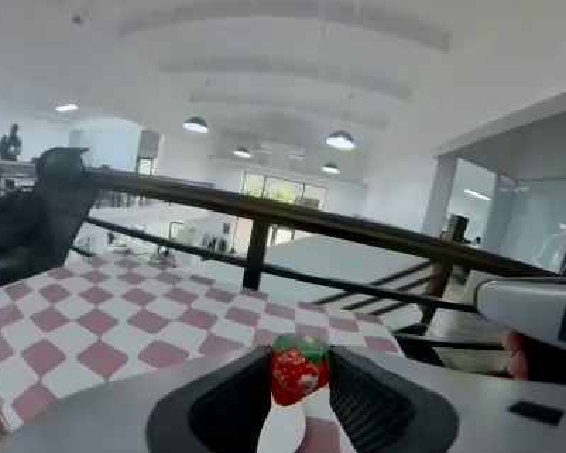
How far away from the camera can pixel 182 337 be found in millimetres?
378

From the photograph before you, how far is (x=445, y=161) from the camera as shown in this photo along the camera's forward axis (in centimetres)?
278.7

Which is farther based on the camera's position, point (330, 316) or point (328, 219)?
point (328, 219)

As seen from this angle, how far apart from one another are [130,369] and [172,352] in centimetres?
8.3

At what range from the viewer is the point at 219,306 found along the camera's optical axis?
521 millimetres

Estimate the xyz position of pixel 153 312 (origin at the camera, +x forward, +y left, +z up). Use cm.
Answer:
(43.2, 30.3, -19.4)

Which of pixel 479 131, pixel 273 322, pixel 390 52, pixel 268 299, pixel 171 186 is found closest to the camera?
pixel 273 322

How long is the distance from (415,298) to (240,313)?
0.620m

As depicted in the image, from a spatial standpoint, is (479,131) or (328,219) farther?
(479,131)

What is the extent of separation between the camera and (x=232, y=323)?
1.515 ft

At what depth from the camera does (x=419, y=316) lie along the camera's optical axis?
2025mm

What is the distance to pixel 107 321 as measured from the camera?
1.170 ft

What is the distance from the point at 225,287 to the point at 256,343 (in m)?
0.264

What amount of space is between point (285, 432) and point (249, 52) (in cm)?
474.5

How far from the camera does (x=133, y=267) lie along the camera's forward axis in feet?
2.028

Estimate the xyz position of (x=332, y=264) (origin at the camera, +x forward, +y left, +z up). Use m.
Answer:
(2.075, -0.496, -0.382)

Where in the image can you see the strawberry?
(298, 376)

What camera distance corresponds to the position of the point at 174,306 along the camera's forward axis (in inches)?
18.68
